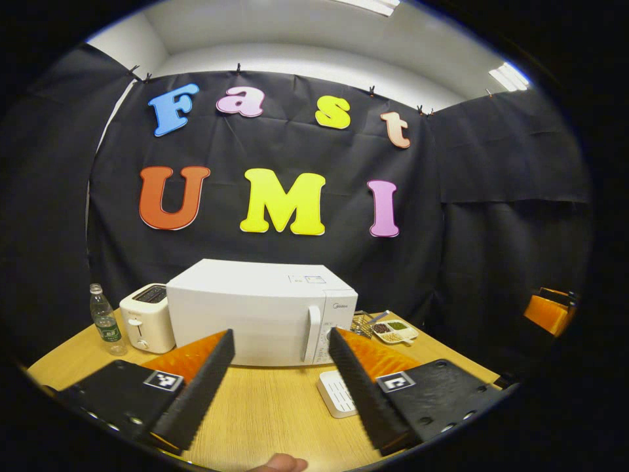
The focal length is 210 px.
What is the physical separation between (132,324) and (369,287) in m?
0.883

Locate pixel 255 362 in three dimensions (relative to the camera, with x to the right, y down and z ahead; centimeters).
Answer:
(-12.1, 32.2, 37.3)

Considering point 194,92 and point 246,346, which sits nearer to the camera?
point 246,346

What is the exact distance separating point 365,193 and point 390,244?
0.925 feet

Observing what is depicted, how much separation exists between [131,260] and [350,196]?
0.958m

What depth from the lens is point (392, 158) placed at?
0.934 meters

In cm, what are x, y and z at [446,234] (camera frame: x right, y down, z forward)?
(70.7, -1.3, 95.7)

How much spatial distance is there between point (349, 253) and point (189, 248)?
641 mm

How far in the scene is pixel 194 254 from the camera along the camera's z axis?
0.693 meters

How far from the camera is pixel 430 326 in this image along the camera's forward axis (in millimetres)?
935

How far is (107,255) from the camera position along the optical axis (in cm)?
52.8

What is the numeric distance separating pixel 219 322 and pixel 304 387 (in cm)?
24.7

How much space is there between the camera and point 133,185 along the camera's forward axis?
0.575m

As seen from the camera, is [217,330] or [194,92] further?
[194,92]

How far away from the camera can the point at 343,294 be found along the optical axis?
39.7 cm

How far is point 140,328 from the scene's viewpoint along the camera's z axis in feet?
0.988

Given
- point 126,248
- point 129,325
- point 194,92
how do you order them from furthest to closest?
1. point 194,92
2. point 126,248
3. point 129,325

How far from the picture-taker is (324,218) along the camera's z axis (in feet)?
2.810

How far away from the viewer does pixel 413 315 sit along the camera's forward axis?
0.963 metres

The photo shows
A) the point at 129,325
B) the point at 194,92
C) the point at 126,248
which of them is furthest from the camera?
the point at 194,92

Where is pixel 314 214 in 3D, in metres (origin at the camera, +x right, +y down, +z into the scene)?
(0.000, -0.098, 0.842)

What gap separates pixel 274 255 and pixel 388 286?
0.551 m

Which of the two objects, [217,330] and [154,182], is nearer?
[217,330]
